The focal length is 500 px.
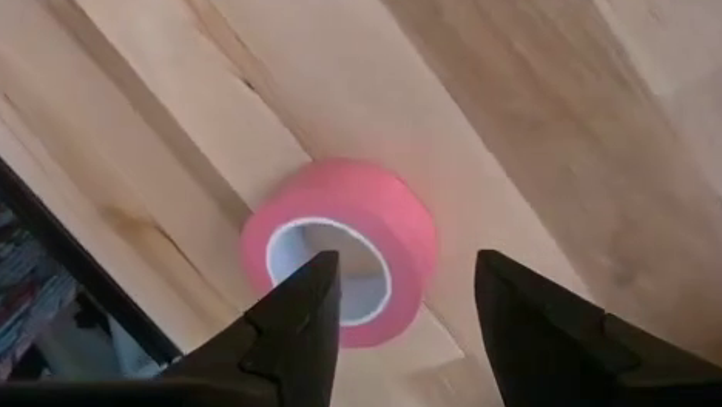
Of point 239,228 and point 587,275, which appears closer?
point 587,275

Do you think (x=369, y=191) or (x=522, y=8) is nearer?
(x=522, y=8)

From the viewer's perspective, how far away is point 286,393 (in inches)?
2.44

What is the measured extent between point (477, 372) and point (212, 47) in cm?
15.7

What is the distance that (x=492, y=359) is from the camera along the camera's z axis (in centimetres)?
9.5

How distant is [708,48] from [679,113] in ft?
0.057

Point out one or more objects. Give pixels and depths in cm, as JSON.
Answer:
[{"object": "black rail", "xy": [14, 188], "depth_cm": 23.4}, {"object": "pink tape roll", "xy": [404, 248], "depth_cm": 15.2}]

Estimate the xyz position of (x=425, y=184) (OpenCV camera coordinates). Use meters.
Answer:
(0.021, -0.007, 0.166)

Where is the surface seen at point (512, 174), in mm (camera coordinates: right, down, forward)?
(47, -9, 154)

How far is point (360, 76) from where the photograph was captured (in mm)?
156

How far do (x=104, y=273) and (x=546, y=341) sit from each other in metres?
0.222

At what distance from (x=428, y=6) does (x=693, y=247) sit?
0.344ft

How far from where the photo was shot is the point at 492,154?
0.153 meters

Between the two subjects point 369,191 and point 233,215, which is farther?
point 233,215

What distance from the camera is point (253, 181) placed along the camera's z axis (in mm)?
191

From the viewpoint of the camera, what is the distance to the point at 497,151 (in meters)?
0.152

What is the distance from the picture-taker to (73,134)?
0.697 ft

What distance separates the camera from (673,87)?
0.127 m
